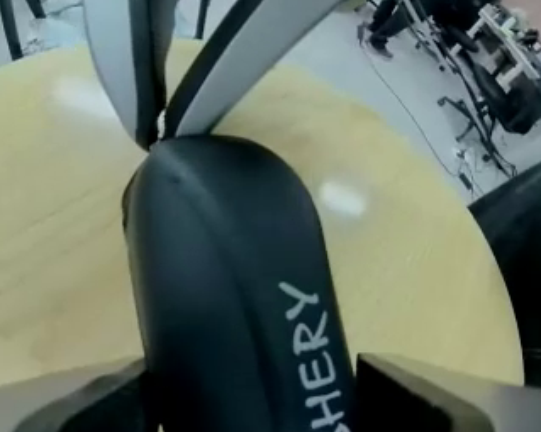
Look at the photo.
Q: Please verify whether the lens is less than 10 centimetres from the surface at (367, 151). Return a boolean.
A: False
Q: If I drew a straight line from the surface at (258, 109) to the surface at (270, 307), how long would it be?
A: 13.7 centimetres
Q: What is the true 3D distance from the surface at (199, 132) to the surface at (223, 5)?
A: 195.4 centimetres
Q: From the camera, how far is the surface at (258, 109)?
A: 17.2 centimetres
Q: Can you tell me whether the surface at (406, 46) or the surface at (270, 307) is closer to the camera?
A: The surface at (270, 307)
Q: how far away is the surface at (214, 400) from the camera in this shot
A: 7.5 centimetres
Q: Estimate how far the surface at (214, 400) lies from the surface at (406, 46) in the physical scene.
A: 295.1 centimetres
